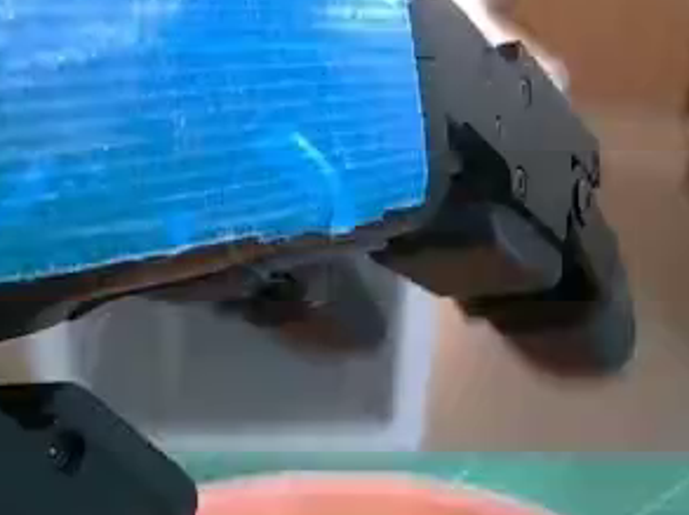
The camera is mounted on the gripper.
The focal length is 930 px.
Tell me which of pixel x=10, y=48 and pixel x=636, y=154 sits nearer to the lens.
pixel x=10, y=48
How far back from the lens is pixel x=144, y=177? No need to be exact.
7 centimeters
What's the z-distance of pixel x=631, y=175 from the camera? No need to be exact.
332 centimeters
Compare the depth of pixel x=106, y=149 and pixel x=673, y=172. Which is farther?
pixel x=673, y=172
Give the depth of pixel x=158, y=118 relative to the camera. No need to be exact.
7 centimeters
